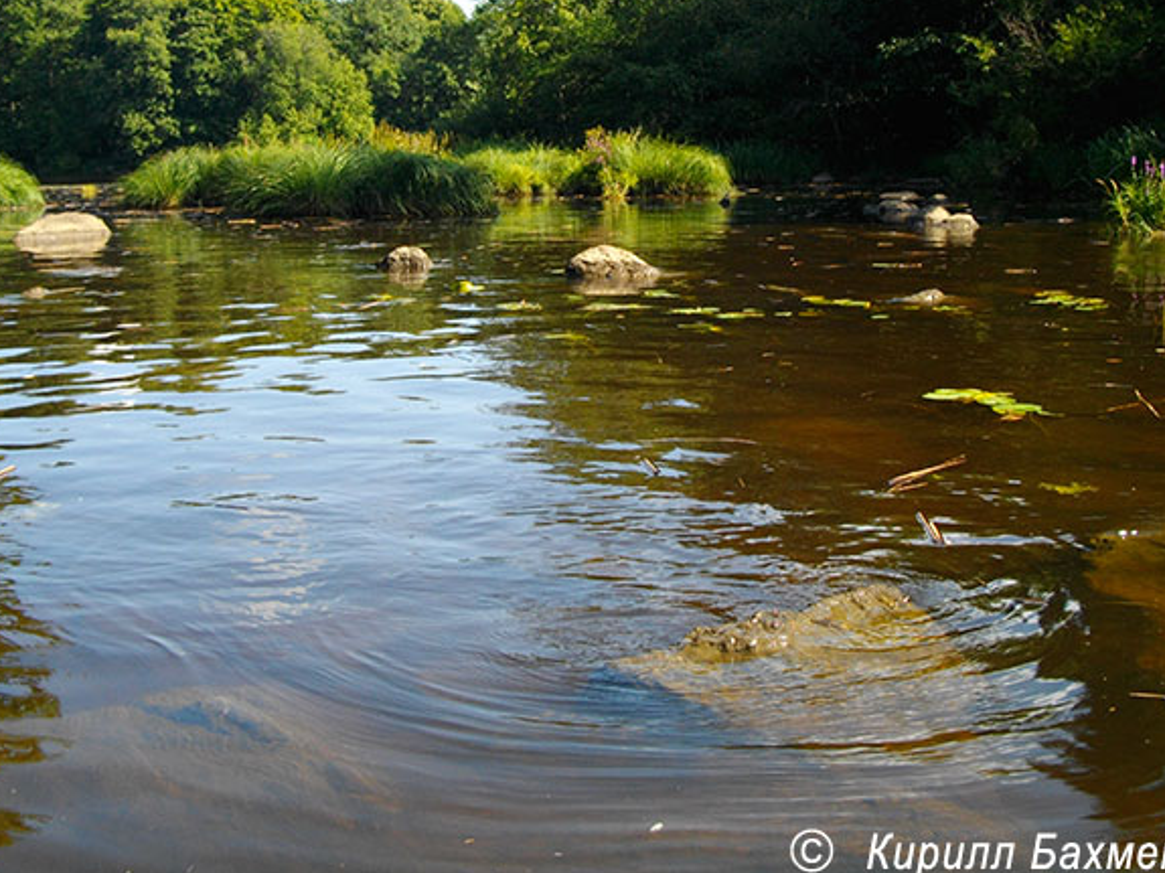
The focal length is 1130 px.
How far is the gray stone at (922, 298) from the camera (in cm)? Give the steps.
Edges: (892, 302), (946, 296)
Physical size ≈ 38.2 cm
Size in pixels = sqrt((946 - 892)^2 + (302 - 296)^2) = 54 px
Distance = focal length * physical size / size in pixels = 1130 * 38.2 / 54 = 799.4 cm
